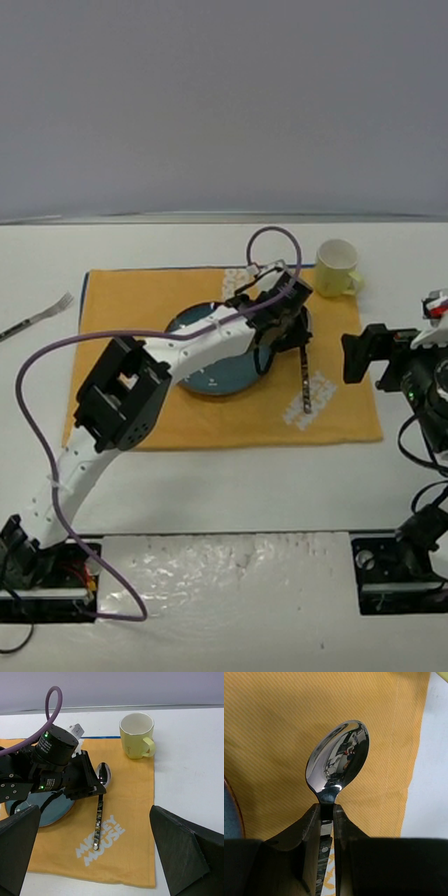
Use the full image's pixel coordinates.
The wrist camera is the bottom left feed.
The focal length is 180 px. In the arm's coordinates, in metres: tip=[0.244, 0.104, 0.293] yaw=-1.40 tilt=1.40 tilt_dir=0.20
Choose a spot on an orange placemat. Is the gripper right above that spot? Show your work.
Orange placemat: at (132, 825)
Going straight down, the gripper lands at: (117, 861)
Offset right in the picture ≈ 0.040 m
Offset up in the picture ≈ 0.077 m
Picture right, in the arm's axes = (cos(yaw), sin(yaw)) = (cos(-1.40), sin(-1.40)) = (0.170, -0.985)
Picture up, in the arm's axes = (-sin(yaw), cos(yaw)) = (0.985, 0.170)
Move = offset right * picture right + offset up * picture up = 0.040 * (0.170, -0.985) + 0.077 * (0.985, 0.170) = (0.083, -0.026) m
New position = tip + move = (0.244, 0.104) + (0.083, -0.026) = (0.327, 0.078) m
Length of the move = sqrt(0.083^2 + (-0.026)^2) = 0.087 m
Lined up (within 0.02 m)? 0.087 >= 0.02, so no
